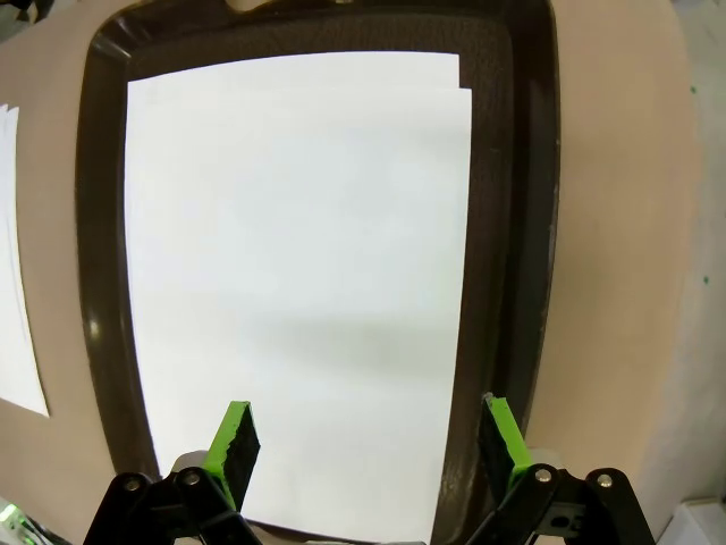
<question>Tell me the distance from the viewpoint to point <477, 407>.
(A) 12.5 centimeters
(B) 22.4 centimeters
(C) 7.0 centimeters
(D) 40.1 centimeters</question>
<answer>B</answer>
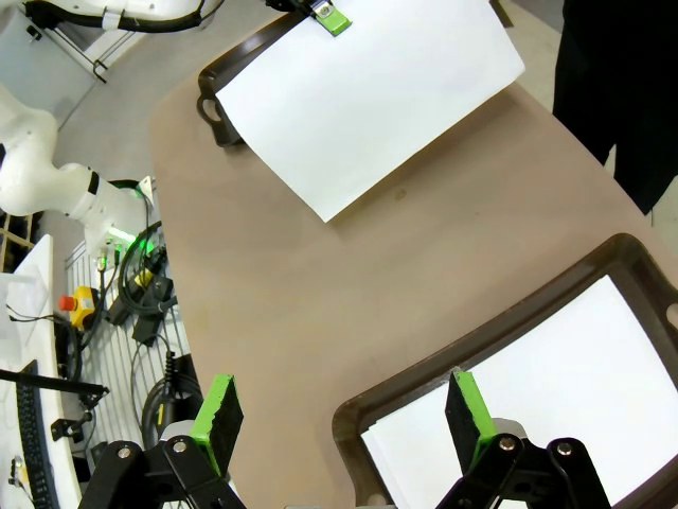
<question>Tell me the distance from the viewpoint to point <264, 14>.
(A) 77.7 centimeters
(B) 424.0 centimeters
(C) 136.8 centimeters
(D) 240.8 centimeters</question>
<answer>D</answer>
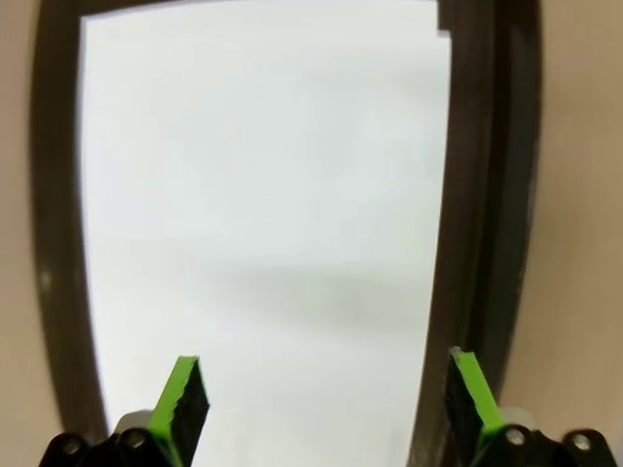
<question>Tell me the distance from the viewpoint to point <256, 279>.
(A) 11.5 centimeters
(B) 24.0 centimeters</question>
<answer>B</answer>
